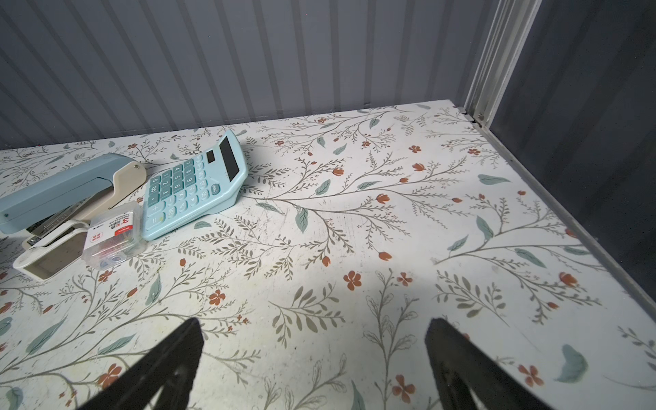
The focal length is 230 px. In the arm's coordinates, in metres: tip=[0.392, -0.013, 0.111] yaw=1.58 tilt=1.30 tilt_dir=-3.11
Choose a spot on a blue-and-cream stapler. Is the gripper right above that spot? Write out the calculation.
Blue-and-cream stapler: pixel (68, 192)
Where the gripper would land: (331, 390)
Offset right in the picture ~ -0.315 m
Offset up in the picture ~ 0.178 m
Picture right, in the arm's axes = (cos(yaw), sin(yaw)) = (cos(1.58), sin(1.58)) = (-0.009, 1.000)
Picture up, in the arm's axes = (-sin(yaw), cos(yaw)) = (-1.000, -0.009)
Move = offset right * picture right + offset up * picture up = -0.315 * (-0.009, 1.000) + 0.178 * (-1.000, -0.009) = (-0.175, -0.317) m
Goal = tip + move = (0.392, -0.013) + (-0.175, -0.317) = (0.217, -0.330) m
Distance to move = sqrt((-0.175)**2 + (-0.317)**2) = 0.362 m
Lined up (within 0.02 m)? 0.362 >= 0.02, so no
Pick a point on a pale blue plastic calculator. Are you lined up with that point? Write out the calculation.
Pale blue plastic calculator: pixel (193, 188)
Where the gripper would land: (331, 390)
Offset right in the picture ~ -0.166 m
Offset up in the picture ~ 0.190 m
Picture right, in the arm's axes = (cos(yaw), sin(yaw)) = (cos(1.58), sin(1.58)) = (-0.009, 1.000)
Picture up, in the arm's axes = (-sin(yaw), cos(yaw)) = (-1.000, -0.009)
Move = offset right * picture right + offset up * picture up = -0.166 * (-0.009, 1.000) + 0.190 * (-1.000, -0.009) = (-0.189, -0.168) m
Goal = tip + move = (0.392, -0.013) + (-0.189, -0.168) = (0.203, -0.181) m
Distance to move = sqrt((-0.189)**2 + (-0.168)**2) = 0.253 m
Lined up (within 0.02 m)? 0.253 >= 0.02, so no
